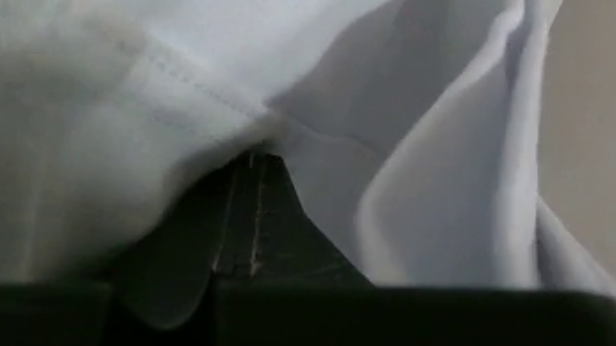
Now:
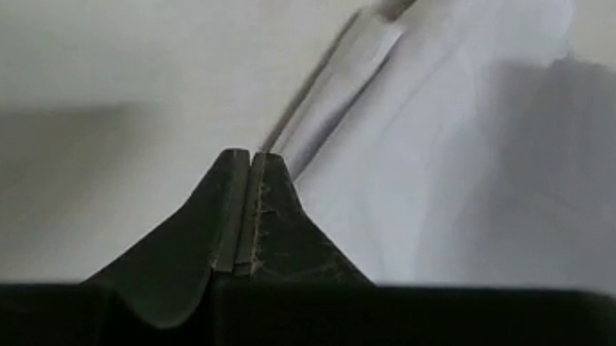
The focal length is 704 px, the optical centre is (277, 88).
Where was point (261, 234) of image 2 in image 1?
on the gripper
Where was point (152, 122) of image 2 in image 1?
out of view
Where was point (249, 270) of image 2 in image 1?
on the gripper
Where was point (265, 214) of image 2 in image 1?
on the gripper
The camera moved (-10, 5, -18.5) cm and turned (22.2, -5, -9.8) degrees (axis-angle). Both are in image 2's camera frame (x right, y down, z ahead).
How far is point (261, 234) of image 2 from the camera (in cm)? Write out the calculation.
Match in image 1: it moves with the camera, so can't triangulate
Depth by eye ≈ 9.5 cm
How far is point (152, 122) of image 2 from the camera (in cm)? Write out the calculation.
Match in image 1: out of view, so can't triangulate
Depth by eye ≈ 17.9 cm
